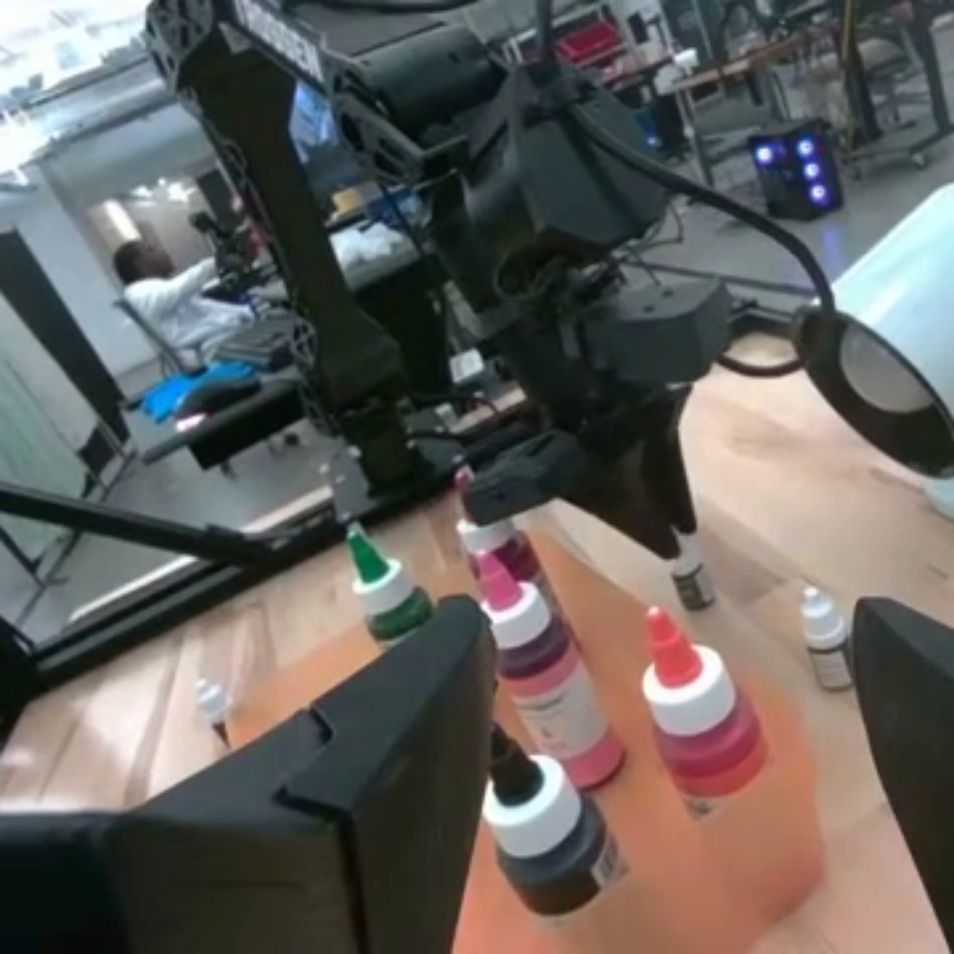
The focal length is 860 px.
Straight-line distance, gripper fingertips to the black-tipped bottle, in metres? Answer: 0.17 m
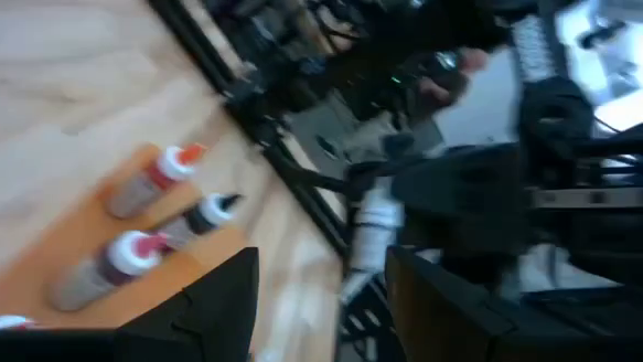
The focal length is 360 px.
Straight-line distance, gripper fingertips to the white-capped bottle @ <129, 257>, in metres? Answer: 0.18 m
